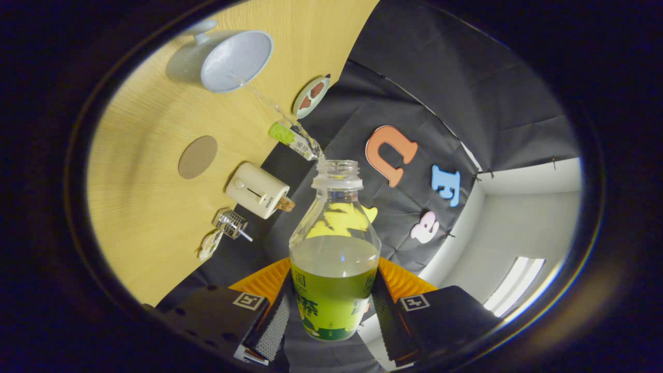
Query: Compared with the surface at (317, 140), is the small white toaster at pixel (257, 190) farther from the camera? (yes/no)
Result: No
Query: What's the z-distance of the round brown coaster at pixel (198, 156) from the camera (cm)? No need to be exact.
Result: Approximately 28 cm
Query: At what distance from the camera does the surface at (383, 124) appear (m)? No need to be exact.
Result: Approximately 0.83 m
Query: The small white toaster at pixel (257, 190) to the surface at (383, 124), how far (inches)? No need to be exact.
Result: Approximately 29 in
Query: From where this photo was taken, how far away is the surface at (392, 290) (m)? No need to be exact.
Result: Approximately 0.08 m
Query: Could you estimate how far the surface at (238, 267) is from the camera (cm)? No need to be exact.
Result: Approximately 73 cm
